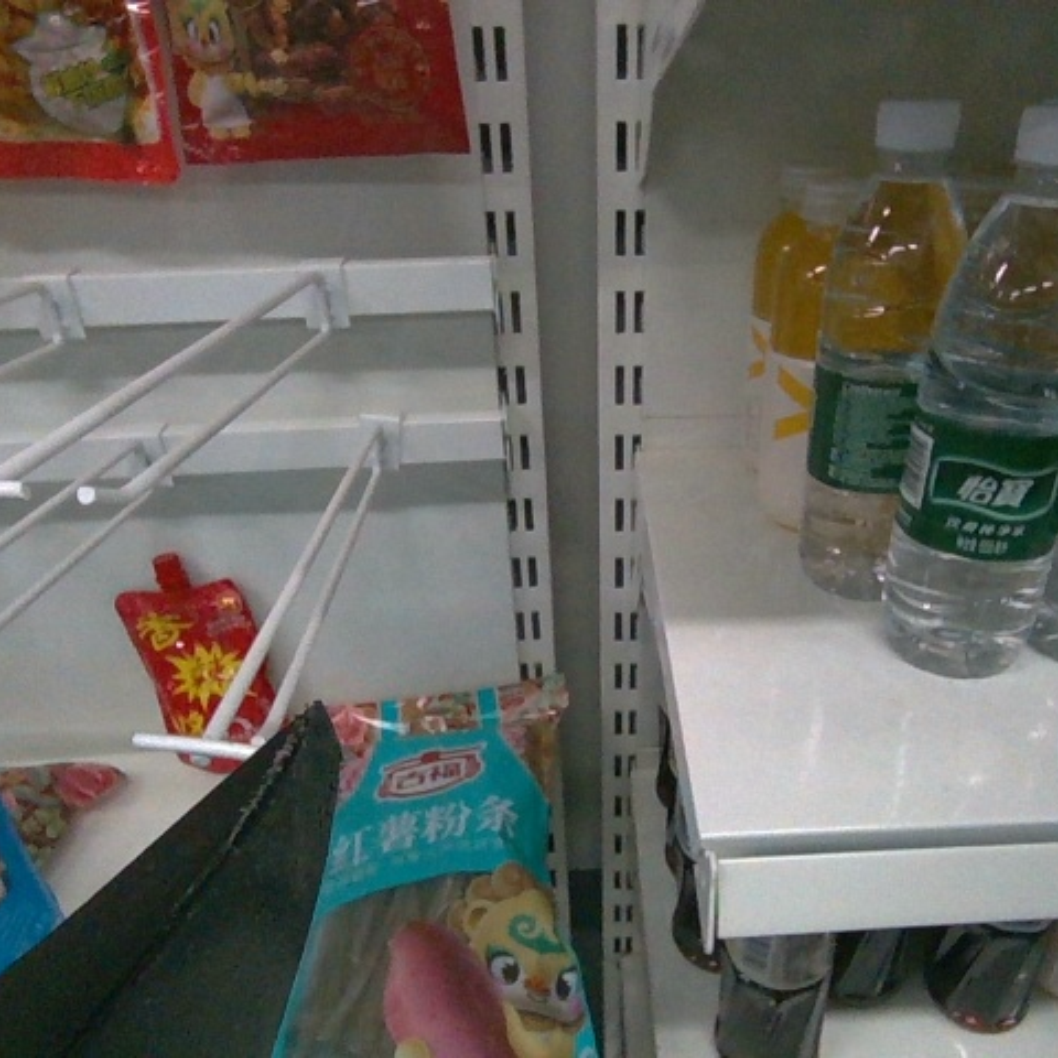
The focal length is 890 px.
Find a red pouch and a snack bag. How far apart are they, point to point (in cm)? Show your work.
Red pouch: pixel (190, 629), depth ≈ 63.2 cm
Snack bag: pixel (278, 78), depth ≈ 43.0 cm
Gap across the image ≈ 32.1 cm
Depth gap = 63.2 − 43.0 = 20.2 cm
Distance = √(gap across the image² + depth gap²) = √(32.1² + 20.2²) = 37.9 cm
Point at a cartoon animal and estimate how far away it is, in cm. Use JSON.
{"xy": [503, 913], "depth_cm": 51.5}
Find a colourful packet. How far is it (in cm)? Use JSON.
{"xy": [441, 957], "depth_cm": 48.6}
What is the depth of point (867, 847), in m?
0.321
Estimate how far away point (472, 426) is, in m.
0.561
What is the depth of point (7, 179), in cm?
47.6
